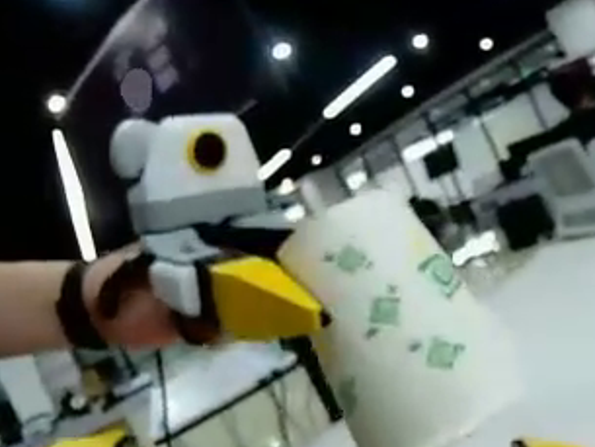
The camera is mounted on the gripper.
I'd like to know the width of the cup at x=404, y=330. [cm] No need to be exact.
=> 5
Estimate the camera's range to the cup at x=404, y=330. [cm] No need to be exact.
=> 12
